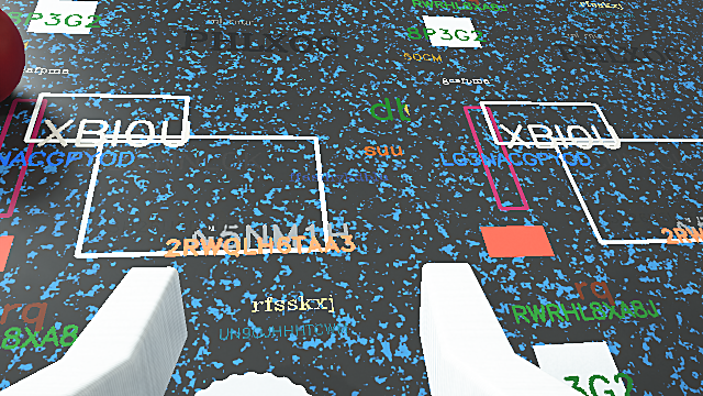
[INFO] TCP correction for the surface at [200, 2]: 8.3 centimeters to the left; 3.0 centimeters up.
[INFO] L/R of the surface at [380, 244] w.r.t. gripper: Right.
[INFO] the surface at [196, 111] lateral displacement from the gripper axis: 7.0 centimeters to the left.
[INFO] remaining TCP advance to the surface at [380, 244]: 13.6 centimeters.
